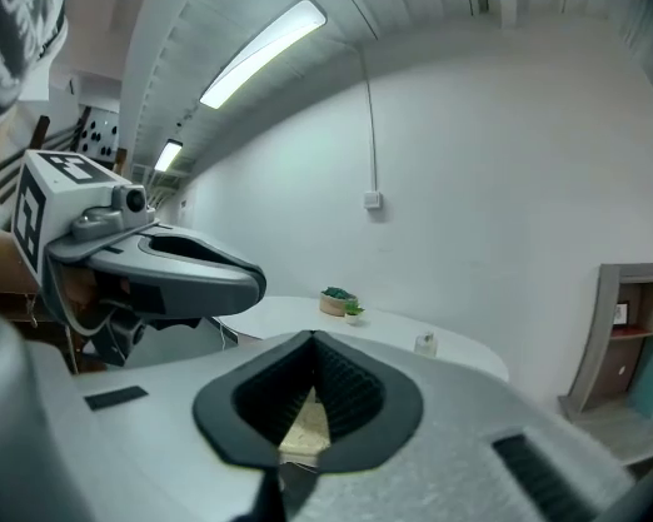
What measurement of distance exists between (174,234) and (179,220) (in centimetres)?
420.7

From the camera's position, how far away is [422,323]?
0.814 m

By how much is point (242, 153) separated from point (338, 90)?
1.235 meters

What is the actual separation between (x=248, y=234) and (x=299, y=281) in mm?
749

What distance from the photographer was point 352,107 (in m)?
0.998

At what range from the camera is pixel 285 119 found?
1.342m

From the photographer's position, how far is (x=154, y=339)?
1.643 m

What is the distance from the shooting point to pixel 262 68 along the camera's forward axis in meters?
1.091

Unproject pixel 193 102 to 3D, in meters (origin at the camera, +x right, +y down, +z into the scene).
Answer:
(-1.438, -1.706, 1.335)

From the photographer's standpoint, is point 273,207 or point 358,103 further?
point 273,207

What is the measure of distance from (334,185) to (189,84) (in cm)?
182.7

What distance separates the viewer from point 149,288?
89mm

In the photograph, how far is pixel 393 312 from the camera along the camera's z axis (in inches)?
37.53

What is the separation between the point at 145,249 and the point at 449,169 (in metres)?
1.060

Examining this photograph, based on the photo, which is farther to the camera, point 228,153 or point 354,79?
point 228,153

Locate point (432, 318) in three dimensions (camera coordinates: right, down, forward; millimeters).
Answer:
(506, 282, 843)

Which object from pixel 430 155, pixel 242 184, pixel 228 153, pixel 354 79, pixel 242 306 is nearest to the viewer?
pixel 242 306

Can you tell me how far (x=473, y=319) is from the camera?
737 millimetres

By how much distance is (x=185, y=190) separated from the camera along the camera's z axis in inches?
116.43

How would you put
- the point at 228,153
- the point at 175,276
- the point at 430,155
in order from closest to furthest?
1. the point at 175,276
2. the point at 430,155
3. the point at 228,153

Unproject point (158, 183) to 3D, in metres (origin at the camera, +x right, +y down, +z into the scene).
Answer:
(-3.705, -1.636, 3.027)

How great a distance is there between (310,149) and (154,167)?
2.955 meters

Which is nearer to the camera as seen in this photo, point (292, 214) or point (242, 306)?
point (242, 306)
